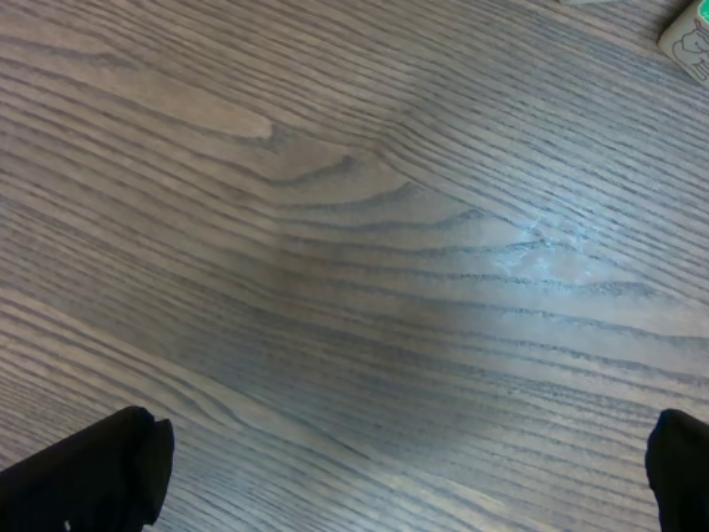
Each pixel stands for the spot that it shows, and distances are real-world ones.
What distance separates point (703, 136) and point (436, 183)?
0.119 m

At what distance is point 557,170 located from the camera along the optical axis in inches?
8.14

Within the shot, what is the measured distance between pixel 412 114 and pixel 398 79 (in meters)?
0.017

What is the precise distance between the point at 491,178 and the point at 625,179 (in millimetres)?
59

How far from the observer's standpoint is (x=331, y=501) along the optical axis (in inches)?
8.94

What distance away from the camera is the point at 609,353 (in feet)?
0.680

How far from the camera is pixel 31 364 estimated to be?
9.54 inches

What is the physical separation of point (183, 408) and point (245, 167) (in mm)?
117

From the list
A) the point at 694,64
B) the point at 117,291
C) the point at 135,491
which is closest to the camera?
the point at 135,491

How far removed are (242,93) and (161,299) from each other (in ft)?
0.337

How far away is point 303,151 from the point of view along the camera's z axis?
22.1 cm

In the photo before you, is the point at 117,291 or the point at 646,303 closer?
the point at 646,303

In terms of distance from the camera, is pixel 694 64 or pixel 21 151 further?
pixel 21 151

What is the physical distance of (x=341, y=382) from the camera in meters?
0.224

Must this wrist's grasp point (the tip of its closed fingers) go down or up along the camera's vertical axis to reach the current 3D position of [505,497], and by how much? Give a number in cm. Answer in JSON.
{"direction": "down", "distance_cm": 7.3}

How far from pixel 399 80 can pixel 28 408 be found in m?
0.236

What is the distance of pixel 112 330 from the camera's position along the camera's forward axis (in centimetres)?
23.6

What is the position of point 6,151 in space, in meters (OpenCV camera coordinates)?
(-0.164, -0.054, 0.239)

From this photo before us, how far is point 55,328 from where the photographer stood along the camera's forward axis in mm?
240

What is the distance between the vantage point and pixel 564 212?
20.7 centimetres

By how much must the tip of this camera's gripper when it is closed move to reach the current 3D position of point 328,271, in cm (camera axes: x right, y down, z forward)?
(-1.8, -3.2, 12.7)

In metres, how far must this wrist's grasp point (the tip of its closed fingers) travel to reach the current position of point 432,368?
0.127

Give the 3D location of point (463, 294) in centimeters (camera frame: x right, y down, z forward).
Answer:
(4.9, 1.3, 21.4)

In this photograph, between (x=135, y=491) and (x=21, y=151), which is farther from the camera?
(x=21, y=151)

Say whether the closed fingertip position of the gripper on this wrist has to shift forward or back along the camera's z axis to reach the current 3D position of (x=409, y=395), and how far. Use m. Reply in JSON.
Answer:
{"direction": "forward", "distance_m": 0.125}

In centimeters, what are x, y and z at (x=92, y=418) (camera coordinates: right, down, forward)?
(-12.6, 7.4, 24.0)

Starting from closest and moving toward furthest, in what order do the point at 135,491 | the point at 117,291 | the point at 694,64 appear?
the point at 135,491 < the point at 694,64 < the point at 117,291
